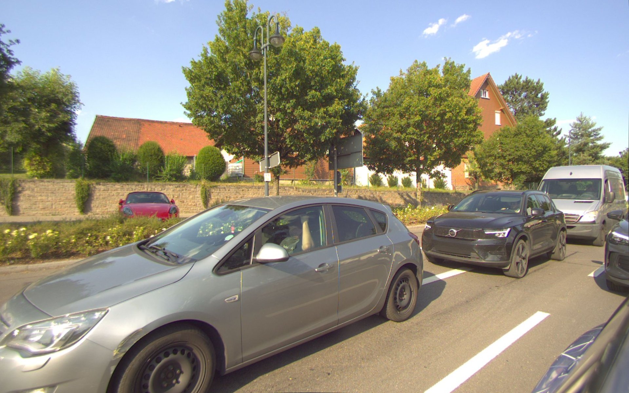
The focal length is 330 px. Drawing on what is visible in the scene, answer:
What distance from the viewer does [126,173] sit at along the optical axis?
20739 millimetres

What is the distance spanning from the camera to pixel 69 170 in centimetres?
1971

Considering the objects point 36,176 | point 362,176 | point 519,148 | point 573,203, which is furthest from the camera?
point 362,176

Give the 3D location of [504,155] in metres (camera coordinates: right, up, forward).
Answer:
(14.15, 2.62, 23.76)

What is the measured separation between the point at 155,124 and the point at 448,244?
4254cm

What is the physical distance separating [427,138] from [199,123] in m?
12.7

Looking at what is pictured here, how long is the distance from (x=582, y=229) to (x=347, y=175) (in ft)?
66.1

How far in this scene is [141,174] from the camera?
21.4 m

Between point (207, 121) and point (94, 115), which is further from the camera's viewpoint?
point (94, 115)

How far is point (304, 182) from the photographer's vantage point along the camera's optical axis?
26774 millimetres

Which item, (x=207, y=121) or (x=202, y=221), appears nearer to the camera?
(x=202, y=221)

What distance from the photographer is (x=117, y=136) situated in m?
36.7

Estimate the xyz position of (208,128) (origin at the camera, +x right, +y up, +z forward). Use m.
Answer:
(-4.08, 2.48, 13.10)

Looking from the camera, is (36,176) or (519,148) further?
(519,148)

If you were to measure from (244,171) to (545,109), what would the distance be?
36469 mm

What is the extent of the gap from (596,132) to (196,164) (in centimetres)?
4837

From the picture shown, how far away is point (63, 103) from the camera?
64.9 ft

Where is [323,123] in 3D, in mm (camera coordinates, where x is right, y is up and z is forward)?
(513, 2557, 12527)

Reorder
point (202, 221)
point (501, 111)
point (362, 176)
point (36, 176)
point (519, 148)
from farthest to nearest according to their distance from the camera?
point (501, 111) → point (362, 176) → point (519, 148) → point (36, 176) → point (202, 221)

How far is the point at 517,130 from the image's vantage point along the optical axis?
23.4 m

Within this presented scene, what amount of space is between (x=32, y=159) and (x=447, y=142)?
2368cm

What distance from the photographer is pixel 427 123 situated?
1991 cm

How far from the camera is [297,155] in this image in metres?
14.7
